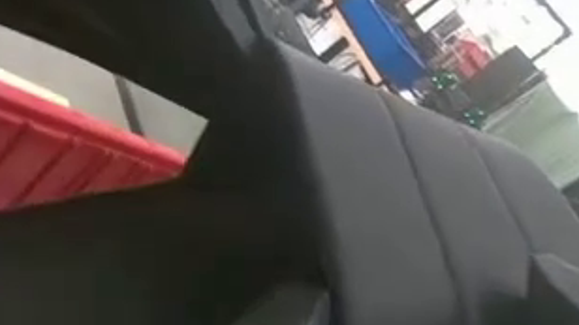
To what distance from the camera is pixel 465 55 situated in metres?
4.014

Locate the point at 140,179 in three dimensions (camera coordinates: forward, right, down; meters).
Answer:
(0.522, -0.120, 0.014)

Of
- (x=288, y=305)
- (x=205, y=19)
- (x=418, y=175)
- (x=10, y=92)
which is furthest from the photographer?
(x=10, y=92)

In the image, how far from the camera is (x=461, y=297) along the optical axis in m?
0.097

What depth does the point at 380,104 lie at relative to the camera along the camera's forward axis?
0.397 ft

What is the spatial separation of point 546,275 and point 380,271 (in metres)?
0.025

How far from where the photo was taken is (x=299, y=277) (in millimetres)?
92

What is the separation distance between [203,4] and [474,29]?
171.68 inches

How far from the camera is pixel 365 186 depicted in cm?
10.4

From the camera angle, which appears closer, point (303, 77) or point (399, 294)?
point (399, 294)

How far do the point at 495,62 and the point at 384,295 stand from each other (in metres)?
4.194

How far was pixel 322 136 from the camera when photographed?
0.108 m

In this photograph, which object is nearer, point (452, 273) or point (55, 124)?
point (452, 273)

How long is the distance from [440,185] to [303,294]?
0.040 metres

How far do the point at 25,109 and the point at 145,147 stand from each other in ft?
0.315

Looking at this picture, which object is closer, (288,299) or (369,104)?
(288,299)

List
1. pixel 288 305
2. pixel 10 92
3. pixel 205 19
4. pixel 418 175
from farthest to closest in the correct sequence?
pixel 10 92 > pixel 205 19 > pixel 418 175 > pixel 288 305

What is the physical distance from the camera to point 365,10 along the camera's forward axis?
147.97 inches

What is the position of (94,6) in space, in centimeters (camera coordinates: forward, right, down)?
(13.3, -3.9, -3.2)

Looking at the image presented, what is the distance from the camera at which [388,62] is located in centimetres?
366.6

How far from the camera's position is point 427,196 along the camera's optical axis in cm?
10.9

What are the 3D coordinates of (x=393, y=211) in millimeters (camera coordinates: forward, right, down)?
(103, 18, 8)
